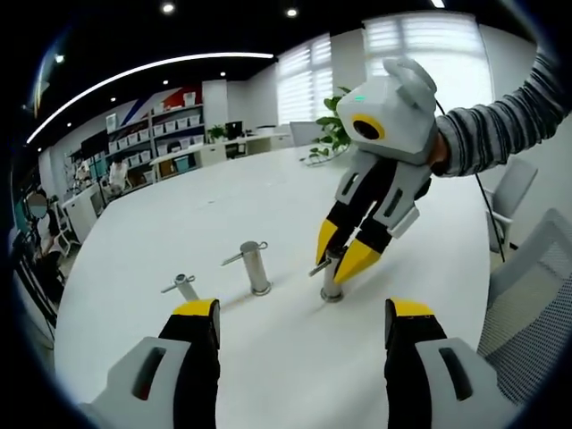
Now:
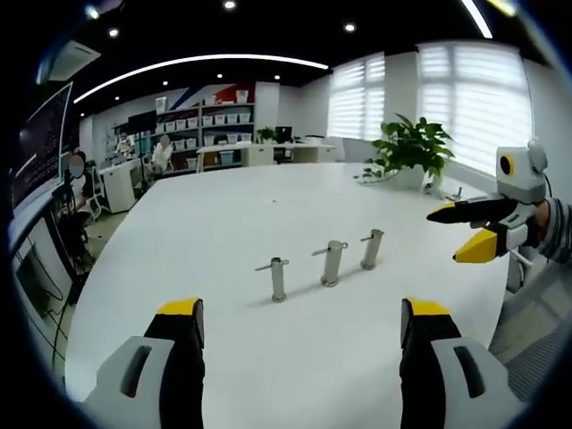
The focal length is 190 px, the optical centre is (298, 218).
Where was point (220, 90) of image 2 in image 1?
[167, 96]
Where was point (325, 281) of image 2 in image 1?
[252, 289]
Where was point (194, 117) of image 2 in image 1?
[145, 129]
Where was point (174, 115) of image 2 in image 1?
[126, 131]
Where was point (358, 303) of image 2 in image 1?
[293, 312]
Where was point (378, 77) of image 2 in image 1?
[324, 58]
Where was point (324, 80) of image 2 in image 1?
[270, 70]
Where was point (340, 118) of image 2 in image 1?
[289, 105]
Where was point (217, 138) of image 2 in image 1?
[170, 146]
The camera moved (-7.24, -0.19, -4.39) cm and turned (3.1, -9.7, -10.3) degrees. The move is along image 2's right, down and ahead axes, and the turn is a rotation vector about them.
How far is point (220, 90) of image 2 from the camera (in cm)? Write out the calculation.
In image 1: (167, 96)
Lens distortion: too large to triangulate
Depth ≈ 420.4 cm
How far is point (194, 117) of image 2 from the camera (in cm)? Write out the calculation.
In image 1: (145, 129)
Lens distortion: too large to triangulate
Depth ≈ 396.1 cm
